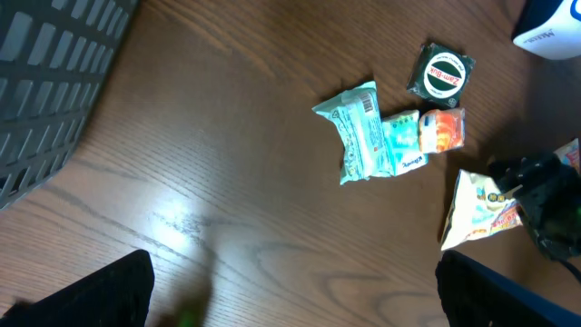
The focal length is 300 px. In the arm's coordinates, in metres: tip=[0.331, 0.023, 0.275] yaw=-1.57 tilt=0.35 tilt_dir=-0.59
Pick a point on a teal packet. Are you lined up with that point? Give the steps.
Teal packet: at (351, 109)
Going straight down, the gripper lands at: (247, 153)
Error right in the picture ≈ 0.120 m
Error up in the picture ≈ 0.055 m
Picture right, in the arm's axes = (cos(yaw), sin(yaw)) = (cos(-1.57), sin(-1.57)) = (0.001, -1.000)
Picture up, in the arm's axes = (-sin(yaw), cos(yaw)) = (1.000, 0.001)
Move = error right × picture right + error up × picture up = 0.120 × (0.001, -1.000) + 0.055 × (1.000, 0.001) = (0.055, -0.120) m
New position = tip + move = (0.331, 0.023) + (0.055, -0.120) = (0.386, -0.097) m
Distance to move = √(0.055² + (-0.120)²) = 0.132 m
Lined up (within 0.02 m)? 0.132 ≥ 0.02, so no
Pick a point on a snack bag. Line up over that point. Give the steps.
Snack bag: at (440, 123)
Going straight down, the gripper lands at: (247, 153)
Error right in the picture ≈ 0.230 m
Error up in the picture ≈ 0.040 m
Picture right, in the arm's axes = (cos(yaw), sin(yaw)) = (cos(-1.57), sin(-1.57)) = (0.001, -1.000)
Picture up, in the arm's axes = (-sin(yaw), cos(yaw)) = (1.000, 0.001)
Move = error right × picture right + error up × picture up = 0.230 × (0.001, -1.000) + 0.040 × (1.000, 0.001) = (0.040, -0.230) m
New position = tip + move = (0.331, 0.023) + (0.040, -0.230) = (0.371, -0.207) m
Distance to move = √(0.040² + (-0.230)²) = 0.233 m
Lined up before the move (within 0.02 m)? 0.233 ≥ 0.02, so no
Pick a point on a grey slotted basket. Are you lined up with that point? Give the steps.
Grey slotted basket: at (61, 34)
Going straight down, the gripper lands at: (247, 153)
Error right in the picture ≈ -0.131 m
Error up in the picture ≈ 0.102 m
Picture right, in the arm's axes = (cos(yaw), sin(yaw)) = (cos(-1.57), sin(-1.57)) = (0.001, -1.000)
Picture up, in the arm's axes = (-sin(yaw), cos(yaw)) = (1.000, 0.001)
Move = error right × picture right + error up × picture up = -0.131 × (0.001, -1.000) + 0.102 × (1.000, 0.001) = (0.102, 0.131) m
New position = tip + move = (0.331, 0.023) + (0.102, 0.131) = (0.433, 0.154) m
Distance to move = √(0.102² + 0.131²) = 0.166 m
Lined up (within 0.02 m)? 0.166 ≥ 0.02, so no
